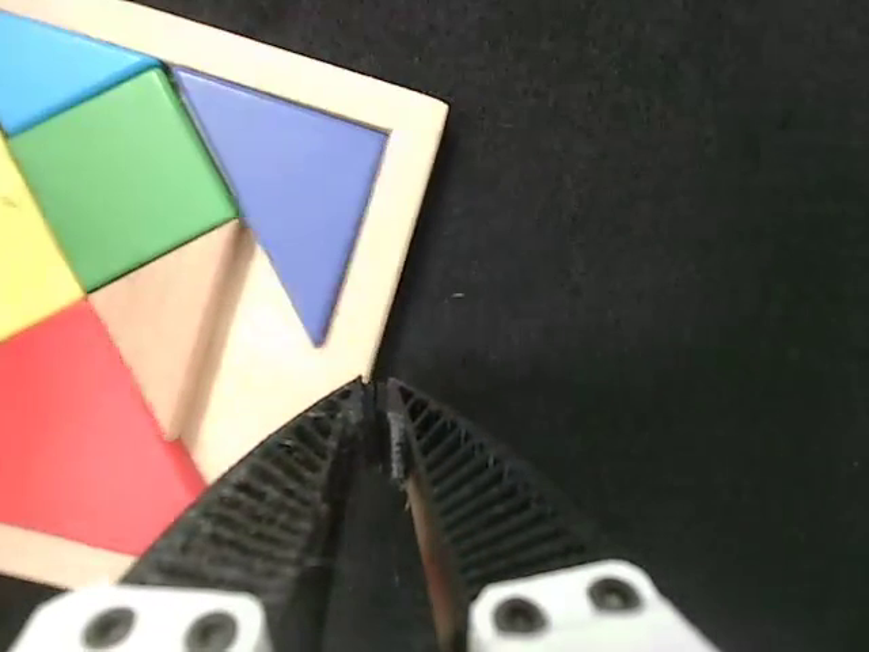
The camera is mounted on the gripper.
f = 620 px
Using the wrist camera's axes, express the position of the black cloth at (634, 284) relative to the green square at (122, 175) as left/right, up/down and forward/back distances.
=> 114 mm to the right / 23 mm down / 12 mm forward
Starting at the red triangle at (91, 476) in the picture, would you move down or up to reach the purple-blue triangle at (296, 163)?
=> up
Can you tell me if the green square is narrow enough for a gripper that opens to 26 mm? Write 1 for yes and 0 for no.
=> 0
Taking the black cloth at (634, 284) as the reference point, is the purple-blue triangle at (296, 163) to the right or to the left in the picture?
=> left
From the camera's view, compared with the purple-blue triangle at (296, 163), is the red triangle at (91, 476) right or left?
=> left
